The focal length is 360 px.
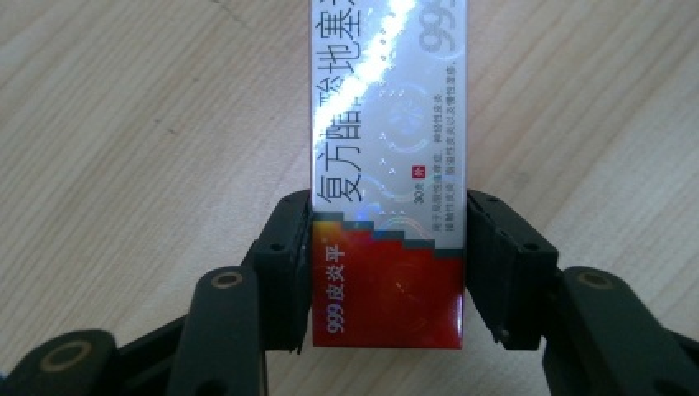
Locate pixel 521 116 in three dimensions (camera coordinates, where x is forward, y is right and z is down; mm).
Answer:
(110, 53, -25)

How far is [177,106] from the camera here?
0.118 meters

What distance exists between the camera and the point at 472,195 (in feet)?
0.287

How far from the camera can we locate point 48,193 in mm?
123

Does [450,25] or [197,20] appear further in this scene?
[197,20]

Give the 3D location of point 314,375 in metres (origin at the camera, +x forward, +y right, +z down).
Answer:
(0.117, -0.012, 0.058)

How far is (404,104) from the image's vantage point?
0.254ft

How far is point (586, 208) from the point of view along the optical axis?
11.0cm

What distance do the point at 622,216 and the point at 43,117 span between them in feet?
0.630

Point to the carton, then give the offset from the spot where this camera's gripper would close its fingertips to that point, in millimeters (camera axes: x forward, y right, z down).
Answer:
(388, 205), offset (-35, -1, -6)

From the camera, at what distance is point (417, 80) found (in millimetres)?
77

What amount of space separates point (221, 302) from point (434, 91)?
59 mm

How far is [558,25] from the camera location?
0.108 meters

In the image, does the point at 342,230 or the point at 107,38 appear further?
the point at 107,38

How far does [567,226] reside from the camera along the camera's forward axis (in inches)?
4.34

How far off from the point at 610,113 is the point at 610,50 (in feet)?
0.062

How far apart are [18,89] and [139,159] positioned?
1.92 inches
